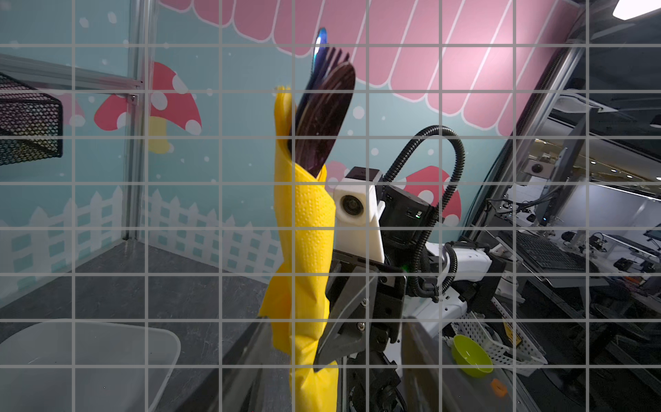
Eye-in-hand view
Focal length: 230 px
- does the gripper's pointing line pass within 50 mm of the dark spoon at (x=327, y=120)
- no
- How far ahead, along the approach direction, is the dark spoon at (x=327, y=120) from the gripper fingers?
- 40 mm
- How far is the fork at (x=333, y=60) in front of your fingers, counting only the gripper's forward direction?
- 47 mm
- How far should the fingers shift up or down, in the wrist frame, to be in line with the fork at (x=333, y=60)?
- up 93 mm
